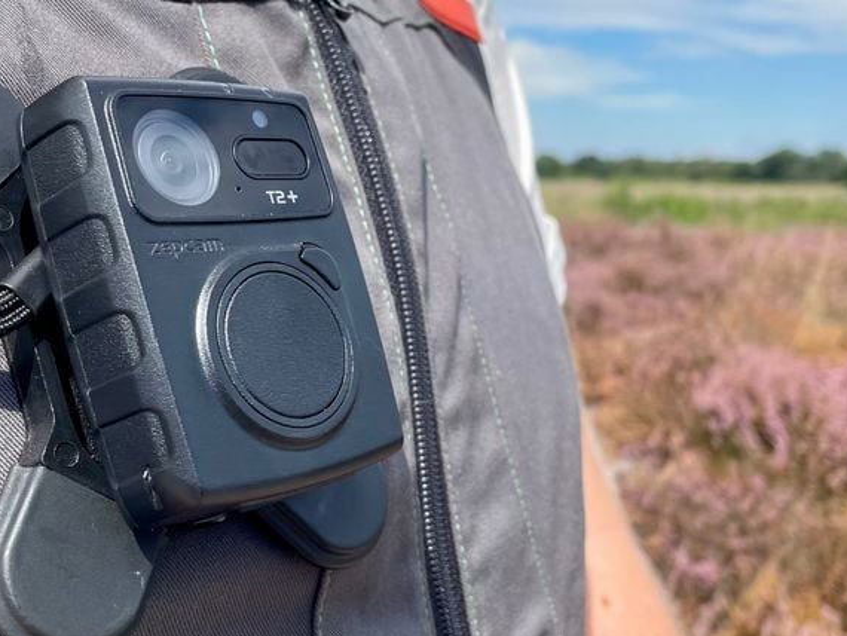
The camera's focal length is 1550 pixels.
Compute the depth of the black body camera located at (204, 293) in camera coordinates. Use meters. Round it. Leave out the unit.
Answer: 0.27
Compute the depth of the small button on camera located at (271, 158) in camera coordinates. Use meters. Round it. Leave out the unit.
Answer: 0.29
Compute the depth of the camera lens located at (176, 156) in camera coordinates. Use meters. Round it. Leave out the unit.
Answer: 0.28
Compute the depth of pixel (112, 107) in camera coordinates. Use meters. Round it. Leave out the unit.
Answer: 0.27
Compute the depth of pixel (162, 219) in camera coordinates. Use meters. Round it. Leave out the unit.
Answer: 0.27
